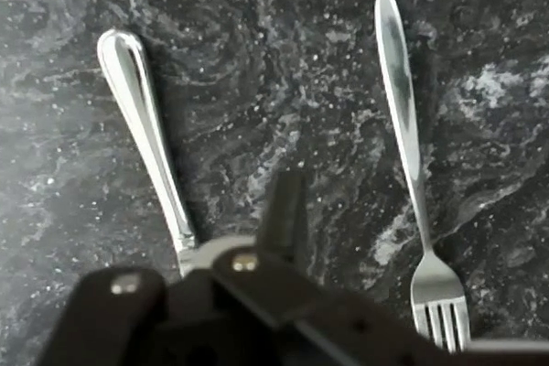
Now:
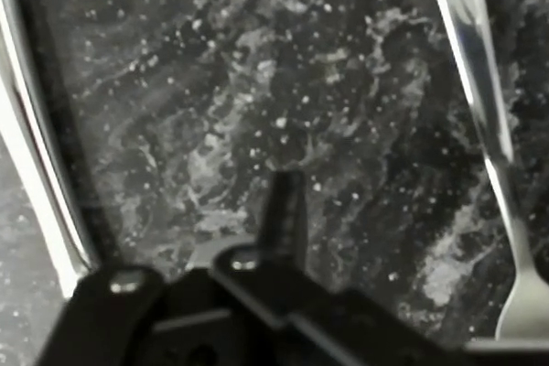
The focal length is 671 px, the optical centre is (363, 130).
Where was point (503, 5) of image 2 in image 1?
[427, 113]
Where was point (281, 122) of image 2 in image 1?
[301, 164]
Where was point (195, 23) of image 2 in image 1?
[255, 107]
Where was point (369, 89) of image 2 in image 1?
[351, 150]
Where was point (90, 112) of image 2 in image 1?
[192, 150]
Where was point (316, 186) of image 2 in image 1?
[318, 199]
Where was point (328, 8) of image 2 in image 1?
[331, 106]
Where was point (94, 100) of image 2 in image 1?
[195, 143]
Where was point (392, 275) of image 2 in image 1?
[357, 248]
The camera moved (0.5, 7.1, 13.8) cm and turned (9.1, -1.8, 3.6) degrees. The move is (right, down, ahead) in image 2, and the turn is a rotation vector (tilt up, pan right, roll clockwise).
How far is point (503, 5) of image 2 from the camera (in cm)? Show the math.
Same point in image 1: (427, 113)
Lens distortion: small
With the camera's turn undone = (427, 113) rotated by (-9.1, 1.8, -3.6) degrees = (451, 215)
Parallax in y = 215 - 5 = 210 px
Pixels from centre = 215 - 130 = 85 px
Depth = (focal length × move down - pixels from centre × move ahead) / parallax = (671 × 7.1 - 85 × 13.8) / 210 = (4764.1 - 1173) / 210 = 3591.1 / 210 = 17.1 cm
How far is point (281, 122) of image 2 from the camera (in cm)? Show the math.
Same point in image 1: (301, 164)
Lens distortion: small
With the camera's turn undone = (301, 164) rotated by (-9.1, 1.8, -3.6) degrees = (327, 276)
Parallax in y = 276 - 122 = 154 px
Pixels from centre = 276 - 130 = 146 px
Depth = (focal length × move down - pixels from centre × move ahead) / parallax = (671 × 7.1 - 146 × 13.8) / 154 = (4764.1 - 2014.8) / 154 = 2749.3 / 154 = 17.9 cm
